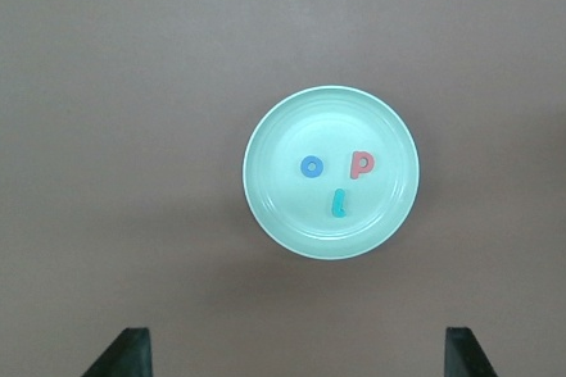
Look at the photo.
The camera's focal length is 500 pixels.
[request] Determine whether the gripper is lined up with the green plate at 331,158 to a tolerance of 4.2 cm.
[reply] yes
[request] What depth does the camera see the green plate at 331,158 at?
[reply] roughly 57.8 cm
